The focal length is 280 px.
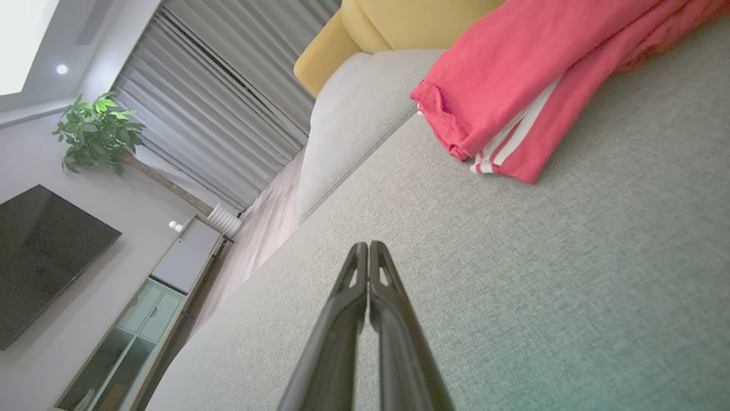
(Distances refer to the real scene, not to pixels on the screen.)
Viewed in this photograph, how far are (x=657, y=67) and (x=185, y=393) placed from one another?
589 millimetres

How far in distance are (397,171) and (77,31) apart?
405.1 cm

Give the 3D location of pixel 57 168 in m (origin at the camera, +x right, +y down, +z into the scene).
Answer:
(-2.856, -0.550, 2.461)

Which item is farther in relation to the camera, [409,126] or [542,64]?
[409,126]

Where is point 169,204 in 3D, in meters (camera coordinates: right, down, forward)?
(-2.276, -0.272, 3.224)

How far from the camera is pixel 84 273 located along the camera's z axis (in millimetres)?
2112

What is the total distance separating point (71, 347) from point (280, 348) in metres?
2.489

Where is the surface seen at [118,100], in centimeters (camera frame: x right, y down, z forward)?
(-295.0, -153.1, 323.6)

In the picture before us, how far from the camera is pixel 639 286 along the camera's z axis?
11.5cm

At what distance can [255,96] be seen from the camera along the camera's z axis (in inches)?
133.26

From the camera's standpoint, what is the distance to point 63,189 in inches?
93.77

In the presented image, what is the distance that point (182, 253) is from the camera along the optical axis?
2.517m

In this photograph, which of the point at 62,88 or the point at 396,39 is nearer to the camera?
the point at 396,39

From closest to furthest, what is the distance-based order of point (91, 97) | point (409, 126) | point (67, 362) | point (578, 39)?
point (578, 39), point (409, 126), point (67, 362), point (91, 97)

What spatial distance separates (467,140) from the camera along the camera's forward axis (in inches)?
7.31

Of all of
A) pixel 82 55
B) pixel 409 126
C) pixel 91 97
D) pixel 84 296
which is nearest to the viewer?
pixel 409 126

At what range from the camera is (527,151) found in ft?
0.575

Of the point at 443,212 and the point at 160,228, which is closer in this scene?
the point at 443,212

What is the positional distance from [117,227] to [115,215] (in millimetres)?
150

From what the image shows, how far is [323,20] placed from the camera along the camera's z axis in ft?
10.023

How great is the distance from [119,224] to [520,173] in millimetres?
3426

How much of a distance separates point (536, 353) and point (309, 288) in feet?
0.702

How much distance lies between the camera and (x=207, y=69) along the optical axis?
317.6cm
